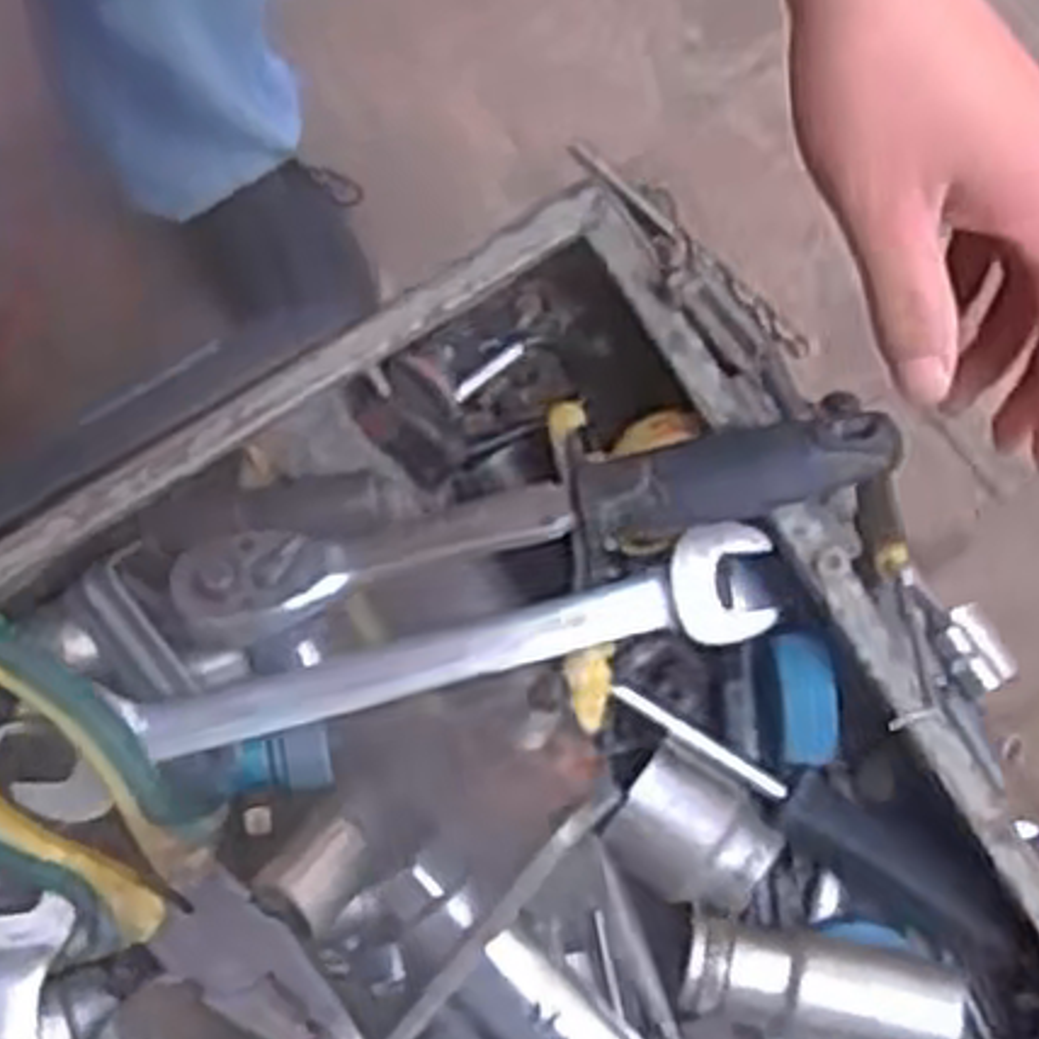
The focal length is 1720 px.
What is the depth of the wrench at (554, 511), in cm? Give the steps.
Edges: (169, 588), (899, 443)
Physical size across the view: about 21.0 cm
Size in pixels = sqrt((899 - 169)^2 + (588 - 443)^2) = 744 px
Distance = focal length * physical size / size in pixels = 1720 * 21.0 / 744 = 48.5 cm
